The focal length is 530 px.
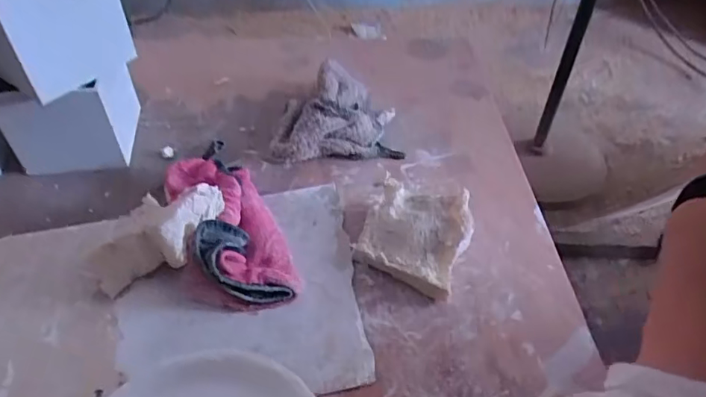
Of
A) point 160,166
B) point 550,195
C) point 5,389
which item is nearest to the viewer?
point 5,389

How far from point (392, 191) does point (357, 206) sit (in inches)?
2.13

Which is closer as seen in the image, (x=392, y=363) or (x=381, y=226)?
(x=392, y=363)

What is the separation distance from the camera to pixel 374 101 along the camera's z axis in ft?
2.224

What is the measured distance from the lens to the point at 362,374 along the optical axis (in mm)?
433

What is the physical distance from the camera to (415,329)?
1.521 feet

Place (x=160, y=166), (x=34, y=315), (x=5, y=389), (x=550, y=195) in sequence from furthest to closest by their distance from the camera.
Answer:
(x=550, y=195) > (x=160, y=166) > (x=34, y=315) > (x=5, y=389)

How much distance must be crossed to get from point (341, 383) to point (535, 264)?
21.9cm

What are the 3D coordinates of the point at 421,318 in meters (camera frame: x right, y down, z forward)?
(0.061, 0.107, 0.473)

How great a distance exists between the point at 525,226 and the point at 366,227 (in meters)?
0.168

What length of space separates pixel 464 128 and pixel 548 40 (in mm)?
1297

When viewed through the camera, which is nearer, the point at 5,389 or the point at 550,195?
the point at 5,389

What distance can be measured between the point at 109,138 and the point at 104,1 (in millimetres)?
151

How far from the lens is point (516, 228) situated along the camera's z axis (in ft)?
1.772

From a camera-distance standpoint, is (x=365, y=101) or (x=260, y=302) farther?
(x=365, y=101)

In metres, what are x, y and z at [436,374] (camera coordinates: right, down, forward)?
(0.069, 0.144, 0.433)

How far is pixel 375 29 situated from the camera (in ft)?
8.970

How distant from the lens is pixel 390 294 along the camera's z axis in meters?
0.492

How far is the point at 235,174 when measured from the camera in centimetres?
56.9

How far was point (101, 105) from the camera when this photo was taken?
565mm

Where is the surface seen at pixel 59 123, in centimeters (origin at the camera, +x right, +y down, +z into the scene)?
(-31.7, -8.1, 57.2)

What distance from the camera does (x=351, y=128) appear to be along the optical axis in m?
0.630

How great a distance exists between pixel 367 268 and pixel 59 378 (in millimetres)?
275
